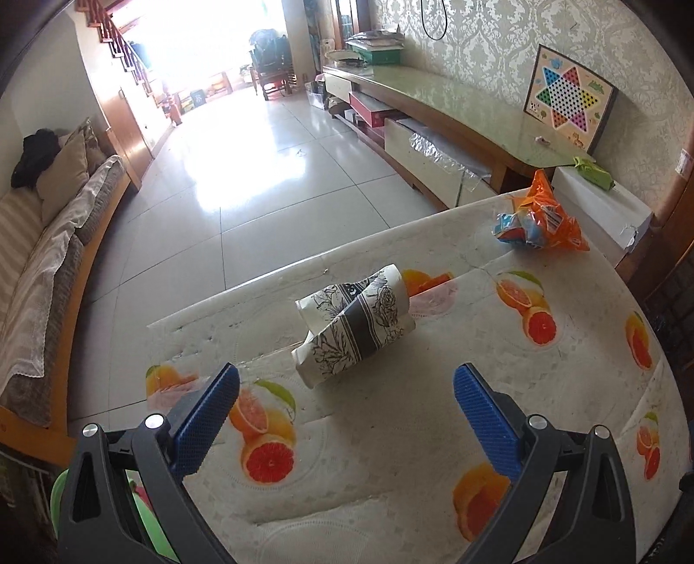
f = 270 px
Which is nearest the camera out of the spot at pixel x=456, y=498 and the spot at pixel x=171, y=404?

the spot at pixel x=456, y=498

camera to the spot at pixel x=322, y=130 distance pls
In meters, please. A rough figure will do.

1.46 m

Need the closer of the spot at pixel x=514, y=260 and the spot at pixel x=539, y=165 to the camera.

the spot at pixel x=514, y=260

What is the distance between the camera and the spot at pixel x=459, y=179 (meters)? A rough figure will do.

0.66 m

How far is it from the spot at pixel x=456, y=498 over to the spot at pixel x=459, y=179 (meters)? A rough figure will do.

0.75 m

